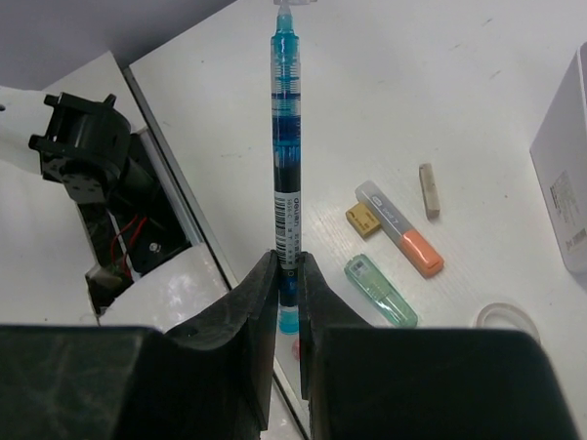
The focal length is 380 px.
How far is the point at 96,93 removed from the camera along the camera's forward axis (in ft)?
1.916

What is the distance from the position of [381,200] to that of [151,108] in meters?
0.362

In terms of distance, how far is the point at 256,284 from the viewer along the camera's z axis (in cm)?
10.8

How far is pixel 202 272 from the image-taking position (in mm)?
418

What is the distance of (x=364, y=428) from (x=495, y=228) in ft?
1.282

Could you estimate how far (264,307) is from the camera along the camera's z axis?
0.310 ft

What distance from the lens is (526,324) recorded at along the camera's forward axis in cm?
31.8

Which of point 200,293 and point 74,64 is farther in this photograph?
point 74,64

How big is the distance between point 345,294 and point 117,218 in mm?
287

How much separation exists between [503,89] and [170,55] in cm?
47.4

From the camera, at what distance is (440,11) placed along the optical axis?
498 millimetres

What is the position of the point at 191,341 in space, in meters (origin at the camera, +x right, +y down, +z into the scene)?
(-0.018, 0.021, 0.068)

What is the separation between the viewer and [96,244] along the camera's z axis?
47.5 cm

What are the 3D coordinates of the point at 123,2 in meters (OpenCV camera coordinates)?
(-0.255, -0.327, 0.571)

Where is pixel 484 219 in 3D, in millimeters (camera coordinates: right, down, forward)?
(191, -1, 375)

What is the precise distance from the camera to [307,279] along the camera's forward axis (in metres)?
0.112

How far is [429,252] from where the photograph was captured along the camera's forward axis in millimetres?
361

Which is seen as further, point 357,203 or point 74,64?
point 74,64

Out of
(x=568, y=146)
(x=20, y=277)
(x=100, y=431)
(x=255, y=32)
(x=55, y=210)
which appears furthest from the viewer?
(x=255, y=32)

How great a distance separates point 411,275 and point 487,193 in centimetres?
11.8

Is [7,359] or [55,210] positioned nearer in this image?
[7,359]

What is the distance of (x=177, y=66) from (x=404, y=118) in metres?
0.351

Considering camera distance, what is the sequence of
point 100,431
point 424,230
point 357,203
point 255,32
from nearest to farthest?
point 100,431 → point 424,230 → point 357,203 → point 255,32
